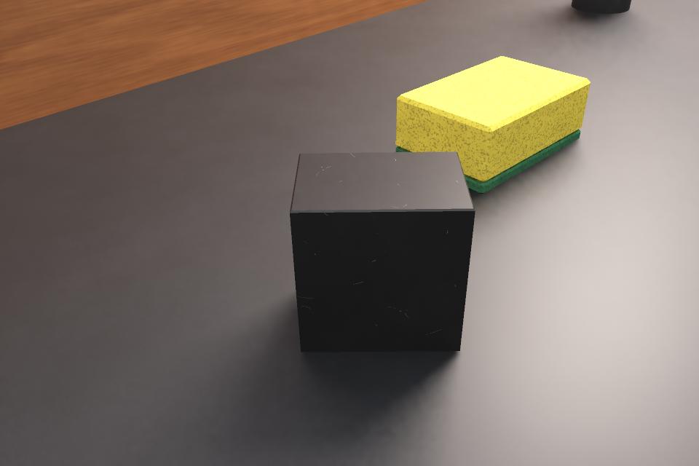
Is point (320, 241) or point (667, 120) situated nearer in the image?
point (320, 241)

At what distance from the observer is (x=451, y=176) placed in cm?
21.6

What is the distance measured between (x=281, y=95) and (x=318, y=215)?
10.52 inches

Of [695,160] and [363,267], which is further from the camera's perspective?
[695,160]

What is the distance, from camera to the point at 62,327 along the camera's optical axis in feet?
0.81

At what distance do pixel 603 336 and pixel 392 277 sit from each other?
8.7cm

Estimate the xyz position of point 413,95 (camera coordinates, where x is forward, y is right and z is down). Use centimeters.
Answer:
(34.2, 3.5, -7.4)

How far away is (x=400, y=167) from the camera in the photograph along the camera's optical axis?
8.74 inches

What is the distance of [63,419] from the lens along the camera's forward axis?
0.21m

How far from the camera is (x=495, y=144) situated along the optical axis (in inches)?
12.36

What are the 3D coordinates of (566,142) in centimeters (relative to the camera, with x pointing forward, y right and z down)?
(36.8, 12.6, -5.3)

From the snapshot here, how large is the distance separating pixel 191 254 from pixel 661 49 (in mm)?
430

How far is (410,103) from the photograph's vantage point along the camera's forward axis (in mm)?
338

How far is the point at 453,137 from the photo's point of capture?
0.32m

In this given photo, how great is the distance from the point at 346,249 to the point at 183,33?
46.4 centimetres

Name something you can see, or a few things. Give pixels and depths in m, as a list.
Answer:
- sponge (494, 118): 0.315 m

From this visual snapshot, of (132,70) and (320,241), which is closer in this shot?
(320,241)

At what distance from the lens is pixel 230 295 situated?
0.26 metres
